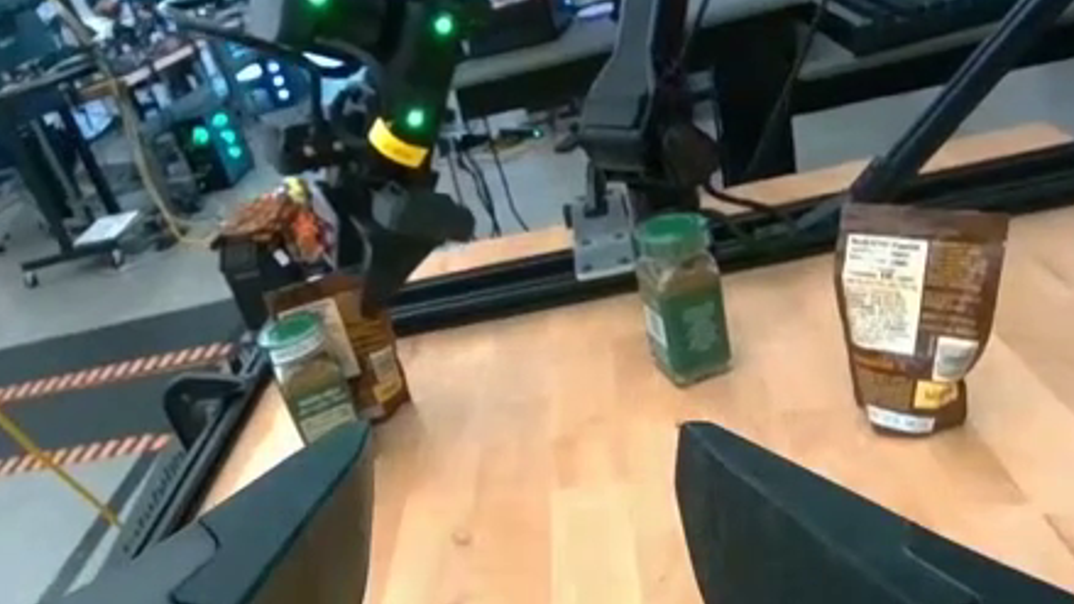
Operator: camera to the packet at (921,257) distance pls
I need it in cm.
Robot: 40.5cm.
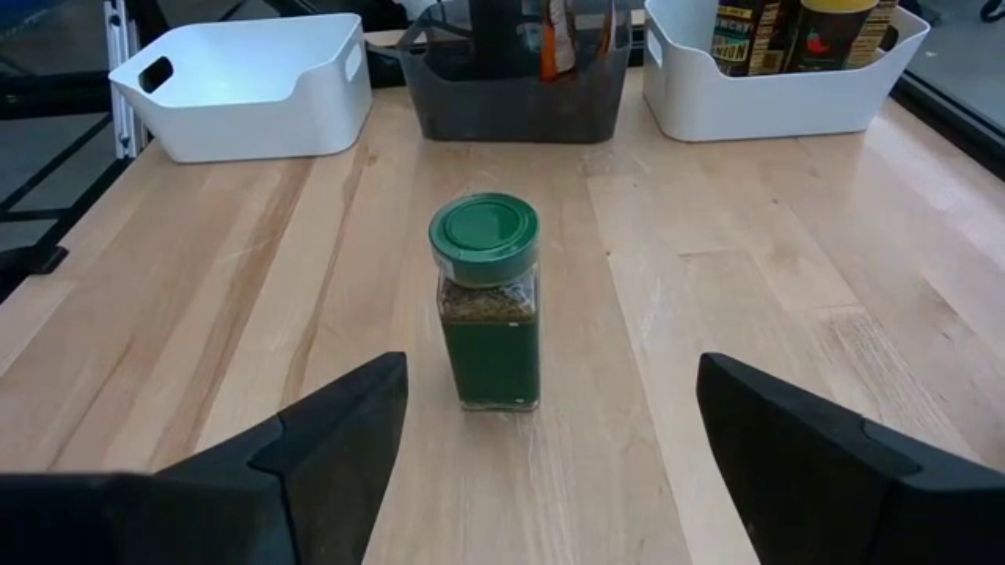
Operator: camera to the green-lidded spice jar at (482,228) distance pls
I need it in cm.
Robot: 20.3cm.
